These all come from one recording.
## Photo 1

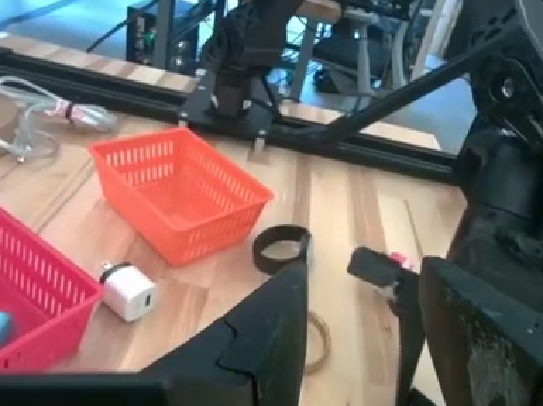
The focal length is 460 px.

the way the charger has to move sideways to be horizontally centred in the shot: right.
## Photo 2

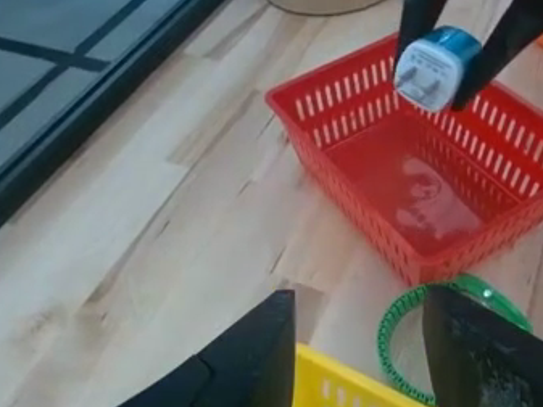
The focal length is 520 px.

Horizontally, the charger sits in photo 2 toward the right.
